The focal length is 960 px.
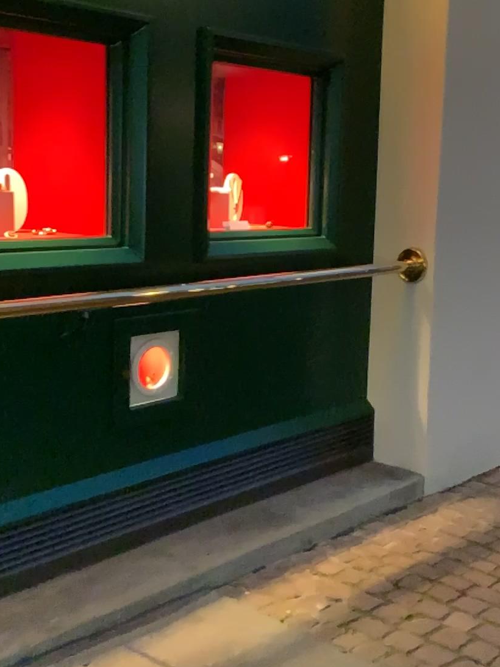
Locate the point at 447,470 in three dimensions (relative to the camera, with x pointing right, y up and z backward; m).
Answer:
(0.87, -0.61, -4.23)

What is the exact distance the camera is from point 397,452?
13.8 ft

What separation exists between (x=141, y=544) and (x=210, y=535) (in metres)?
0.26

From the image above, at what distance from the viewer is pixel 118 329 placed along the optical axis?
317 centimetres

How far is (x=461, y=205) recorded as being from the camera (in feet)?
13.5

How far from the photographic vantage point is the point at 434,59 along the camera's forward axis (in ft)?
12.6

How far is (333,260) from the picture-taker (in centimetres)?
397

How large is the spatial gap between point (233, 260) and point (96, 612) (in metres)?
1.34

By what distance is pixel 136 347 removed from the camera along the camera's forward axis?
3.23 metres

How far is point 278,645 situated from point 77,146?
1734mm

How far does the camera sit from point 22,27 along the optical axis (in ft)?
9.01

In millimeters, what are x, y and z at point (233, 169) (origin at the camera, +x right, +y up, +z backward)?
(-72, 702, -4080)

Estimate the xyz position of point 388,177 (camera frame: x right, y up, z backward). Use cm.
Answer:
(60, 67, -410)

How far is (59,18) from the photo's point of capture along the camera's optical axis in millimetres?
2815

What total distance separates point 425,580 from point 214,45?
197 centimetres

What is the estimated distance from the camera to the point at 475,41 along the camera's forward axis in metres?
4.10
